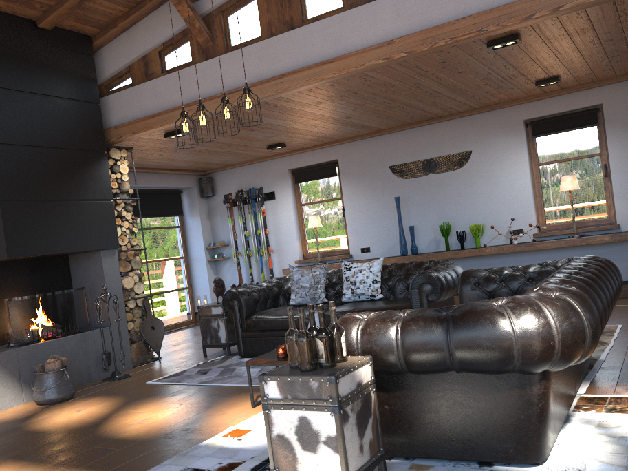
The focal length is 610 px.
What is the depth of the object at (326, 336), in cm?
280.1
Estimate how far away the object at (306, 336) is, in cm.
278.1
